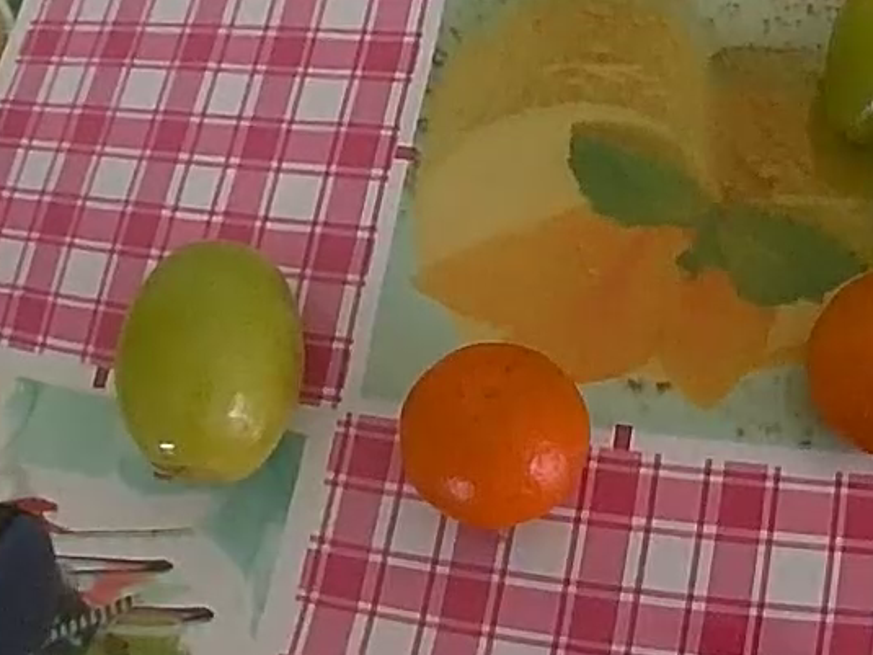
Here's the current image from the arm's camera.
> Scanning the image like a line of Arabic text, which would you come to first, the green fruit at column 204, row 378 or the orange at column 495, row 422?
The orange
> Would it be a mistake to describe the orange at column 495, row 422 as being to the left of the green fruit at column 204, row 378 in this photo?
Yes
